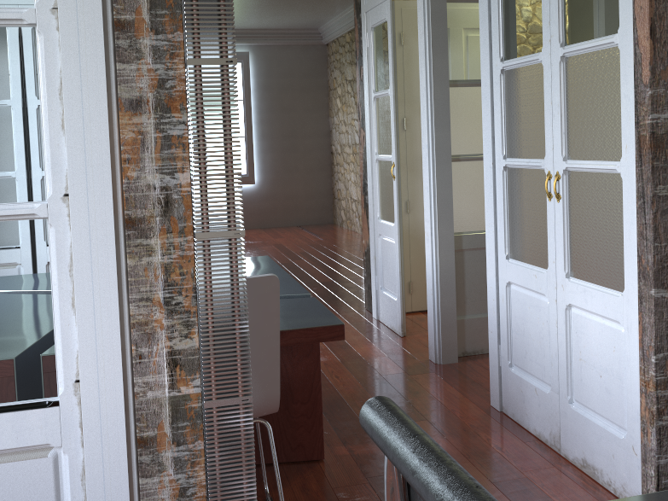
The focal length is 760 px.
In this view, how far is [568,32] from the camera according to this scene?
9.06 ft

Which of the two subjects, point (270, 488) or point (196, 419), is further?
point (270, 488)

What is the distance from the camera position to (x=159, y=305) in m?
1.77

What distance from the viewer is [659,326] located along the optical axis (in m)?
2.00

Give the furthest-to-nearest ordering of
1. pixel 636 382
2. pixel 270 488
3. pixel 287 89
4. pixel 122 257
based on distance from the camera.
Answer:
pixel 287 89
pixel 270 488
pixel 636 382
pixel 122 257

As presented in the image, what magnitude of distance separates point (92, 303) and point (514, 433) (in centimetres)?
219

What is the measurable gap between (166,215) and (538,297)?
1.91 metres

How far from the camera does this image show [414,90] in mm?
5407

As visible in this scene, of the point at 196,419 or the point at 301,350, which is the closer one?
the point at 196,419

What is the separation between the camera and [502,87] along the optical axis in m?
3.30

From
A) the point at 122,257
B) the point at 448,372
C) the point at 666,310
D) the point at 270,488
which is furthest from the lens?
the point at 448,372

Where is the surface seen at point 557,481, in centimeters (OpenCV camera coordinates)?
(83, 85, 288)

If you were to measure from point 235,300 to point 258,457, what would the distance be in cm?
153

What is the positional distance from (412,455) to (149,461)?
4.19 ft

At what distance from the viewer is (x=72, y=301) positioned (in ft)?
5.73

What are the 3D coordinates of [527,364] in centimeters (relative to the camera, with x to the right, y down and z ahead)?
(84, 49, 333)

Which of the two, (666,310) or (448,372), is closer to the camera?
(666,310)

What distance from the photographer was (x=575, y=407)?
2.97 m

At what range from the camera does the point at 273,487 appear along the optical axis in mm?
2943

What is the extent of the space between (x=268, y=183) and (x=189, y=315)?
388 inches

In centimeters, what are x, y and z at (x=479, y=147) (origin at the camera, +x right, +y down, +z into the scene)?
(85, -60, 437)

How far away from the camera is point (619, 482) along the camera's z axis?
2.71 metres

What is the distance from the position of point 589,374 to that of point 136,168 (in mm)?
1915
